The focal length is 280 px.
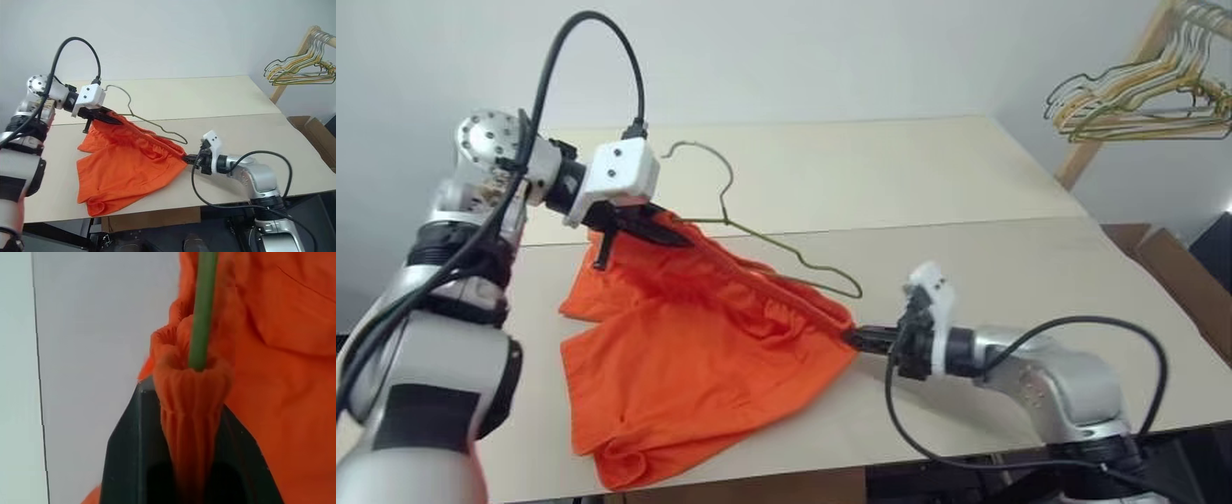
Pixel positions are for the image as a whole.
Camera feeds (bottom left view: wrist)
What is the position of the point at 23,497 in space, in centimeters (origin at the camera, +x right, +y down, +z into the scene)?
(-15.2, 12.6, 28.8)

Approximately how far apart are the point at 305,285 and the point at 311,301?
12 mm

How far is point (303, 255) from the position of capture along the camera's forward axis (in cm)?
20.6

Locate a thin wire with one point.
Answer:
(205,288)

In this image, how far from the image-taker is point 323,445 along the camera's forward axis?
186mm

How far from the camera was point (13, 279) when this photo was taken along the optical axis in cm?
37.2

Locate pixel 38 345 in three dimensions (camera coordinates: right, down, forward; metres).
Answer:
(-0.155, -0.039, 0.329)

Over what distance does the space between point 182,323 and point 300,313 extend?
15.7 centimetres

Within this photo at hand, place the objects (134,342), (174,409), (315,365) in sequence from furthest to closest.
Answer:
(134,342), (315,365), (174,409)

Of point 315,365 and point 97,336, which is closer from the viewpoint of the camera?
point 315,365

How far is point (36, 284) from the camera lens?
1.164ft

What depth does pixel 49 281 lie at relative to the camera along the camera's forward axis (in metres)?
0.348

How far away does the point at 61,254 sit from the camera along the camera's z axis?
0.352 meters

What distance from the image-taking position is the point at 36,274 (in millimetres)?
358

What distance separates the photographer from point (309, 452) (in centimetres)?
18.7

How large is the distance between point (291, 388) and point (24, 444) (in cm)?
27.1

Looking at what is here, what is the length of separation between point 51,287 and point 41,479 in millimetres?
228
